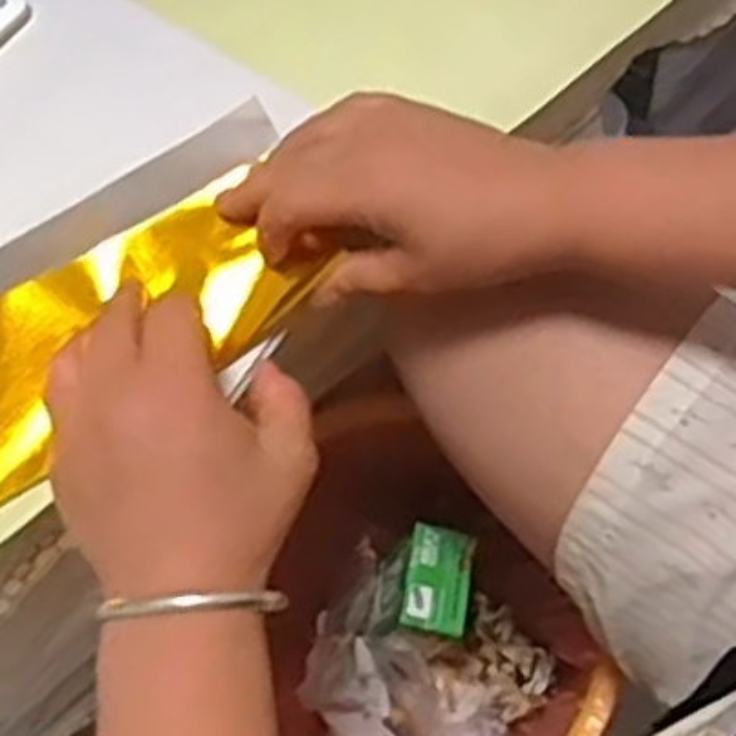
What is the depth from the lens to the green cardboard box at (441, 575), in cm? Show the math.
Opposite edges: (444, 526), (435, 637)
True size parallel to the image plane ≈ 6.9 cm
Size in pixels = sqrt((444 - 435)^2 + (637 - 526)^2) = 111 px
Focal length ≈ 1180 px
Depth = focal length * true size / size in pixels = 1180 * 6.9 / 111 = 73.4 cm
